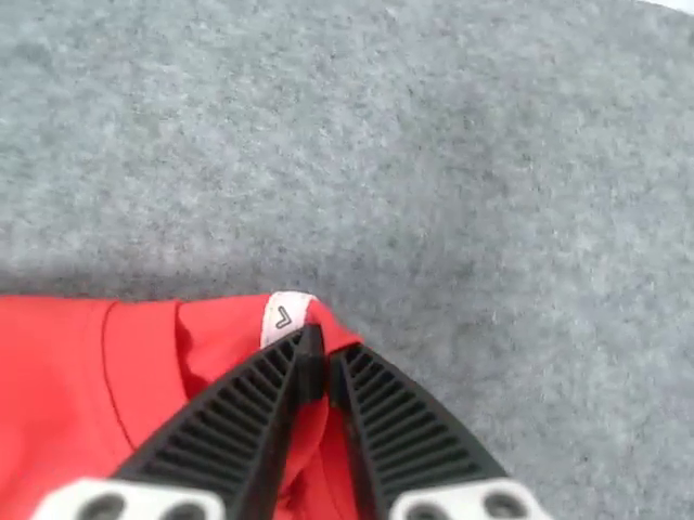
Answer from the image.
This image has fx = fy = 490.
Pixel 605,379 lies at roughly 193 mm from the camera.
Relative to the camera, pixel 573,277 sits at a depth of 198 mm.
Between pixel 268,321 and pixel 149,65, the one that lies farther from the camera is pixel 149,65.
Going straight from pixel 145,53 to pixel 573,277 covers 181 mm.
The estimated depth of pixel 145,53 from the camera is 171 mm.
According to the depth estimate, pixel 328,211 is 177 mm from the camera.
